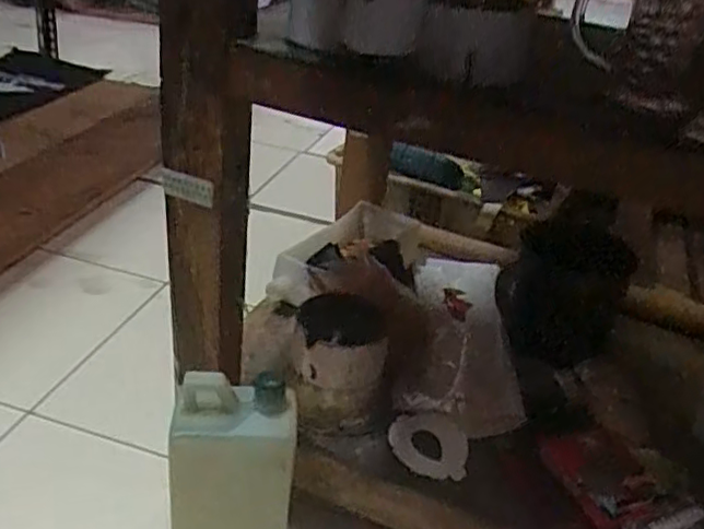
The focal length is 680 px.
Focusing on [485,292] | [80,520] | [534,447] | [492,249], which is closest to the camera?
[534,447]

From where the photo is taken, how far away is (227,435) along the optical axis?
0.510m

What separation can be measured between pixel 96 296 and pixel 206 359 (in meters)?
0.463

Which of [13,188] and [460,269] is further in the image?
[13,188]

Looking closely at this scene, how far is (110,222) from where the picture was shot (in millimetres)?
1101

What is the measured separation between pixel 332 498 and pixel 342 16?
1.273ft

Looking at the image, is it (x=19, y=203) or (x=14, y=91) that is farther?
(x=14, y=91)

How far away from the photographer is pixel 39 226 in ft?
3.697

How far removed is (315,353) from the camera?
1.835 feet

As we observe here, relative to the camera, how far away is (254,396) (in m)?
0.527

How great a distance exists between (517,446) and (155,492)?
36.6 centimetres

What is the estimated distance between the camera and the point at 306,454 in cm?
57.3

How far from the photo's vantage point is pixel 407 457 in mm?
578

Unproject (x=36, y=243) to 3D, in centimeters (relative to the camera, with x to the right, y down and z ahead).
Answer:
(-48.4, -3.3, 105.1)

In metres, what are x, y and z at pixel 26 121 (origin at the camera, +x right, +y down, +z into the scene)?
(-0.660, -0.290, 1.390)

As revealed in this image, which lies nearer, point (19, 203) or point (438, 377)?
point (438, 377)

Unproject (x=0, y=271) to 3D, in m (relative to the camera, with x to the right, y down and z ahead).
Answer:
(-0.495, 0.010, 0.964)

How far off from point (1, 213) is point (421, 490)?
85.4 cm

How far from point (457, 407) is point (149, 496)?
0.324 metres

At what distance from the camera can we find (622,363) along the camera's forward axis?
678mm

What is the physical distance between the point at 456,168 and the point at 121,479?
25.59 inches

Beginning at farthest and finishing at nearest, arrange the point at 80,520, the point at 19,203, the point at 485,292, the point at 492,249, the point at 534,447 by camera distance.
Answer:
the point at 19,203 → the point at 492,249 → the point at 485,292 → the point at 80,520 → the point at 534,447

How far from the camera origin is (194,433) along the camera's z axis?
506 mm
